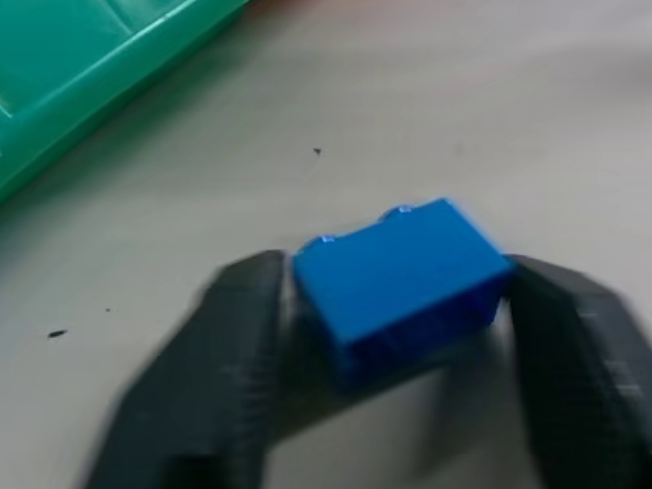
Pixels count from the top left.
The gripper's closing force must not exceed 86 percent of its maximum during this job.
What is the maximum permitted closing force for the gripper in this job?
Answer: 86 percent of its maximum
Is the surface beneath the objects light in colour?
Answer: Yes, the surface is light in colour.
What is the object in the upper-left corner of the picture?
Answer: It is part of a green plastic object that resembles a tray or container.
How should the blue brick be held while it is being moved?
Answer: It should be gripped firmly and evenly on opposite sides so that it does not slip or rotate.
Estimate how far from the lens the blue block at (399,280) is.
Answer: 10.1 centimetres
